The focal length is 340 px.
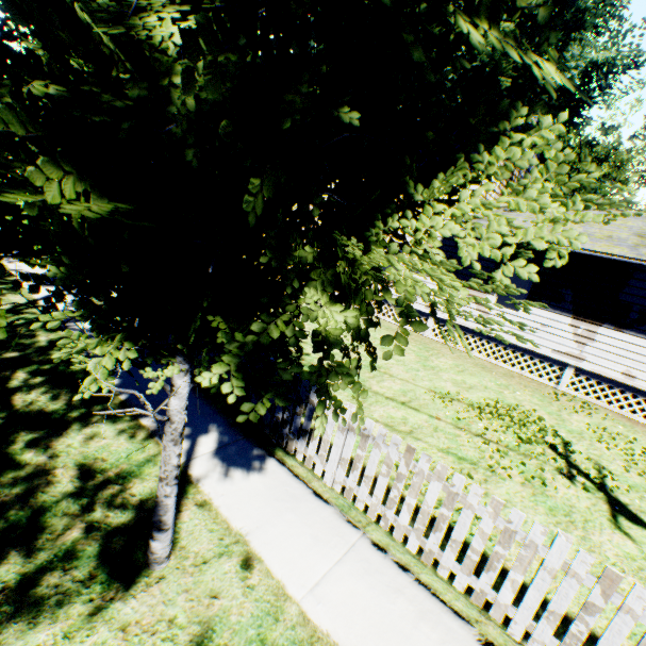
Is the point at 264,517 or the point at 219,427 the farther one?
the point at 219,427

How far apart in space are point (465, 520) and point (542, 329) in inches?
405

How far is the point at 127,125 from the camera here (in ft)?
4.19

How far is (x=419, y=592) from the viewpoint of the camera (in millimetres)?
3562

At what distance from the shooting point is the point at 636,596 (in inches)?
109

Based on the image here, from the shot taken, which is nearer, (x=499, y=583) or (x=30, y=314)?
(x=499, y=583)

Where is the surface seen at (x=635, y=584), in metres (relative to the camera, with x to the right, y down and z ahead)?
(2.56, 2.15, 2.77)

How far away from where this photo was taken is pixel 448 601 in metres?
3.53

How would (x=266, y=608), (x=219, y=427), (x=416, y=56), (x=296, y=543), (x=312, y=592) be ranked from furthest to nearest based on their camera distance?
(x=219, y=427) → (x=296, y=543) → (x=312, y=592) → (x=266, y=608) → (x=416, y=56)

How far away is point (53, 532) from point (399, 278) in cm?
412

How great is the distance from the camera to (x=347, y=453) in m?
4.56

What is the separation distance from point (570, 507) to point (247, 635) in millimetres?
5552

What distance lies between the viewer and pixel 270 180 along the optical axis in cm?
136

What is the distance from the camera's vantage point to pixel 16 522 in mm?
3322

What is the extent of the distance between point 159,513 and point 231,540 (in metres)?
0.99

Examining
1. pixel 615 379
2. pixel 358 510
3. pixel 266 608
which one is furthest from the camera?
pixel 615 379

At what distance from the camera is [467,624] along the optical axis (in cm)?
336

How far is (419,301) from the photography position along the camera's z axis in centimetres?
1443

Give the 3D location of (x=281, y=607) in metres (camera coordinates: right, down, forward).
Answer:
(-0.38, 2.61, 3.12)

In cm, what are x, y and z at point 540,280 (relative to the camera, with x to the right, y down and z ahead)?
(746, -145, 1165)

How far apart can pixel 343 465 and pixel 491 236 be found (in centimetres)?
403

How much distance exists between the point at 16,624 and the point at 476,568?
4.50m

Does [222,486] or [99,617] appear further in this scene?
[222,486]
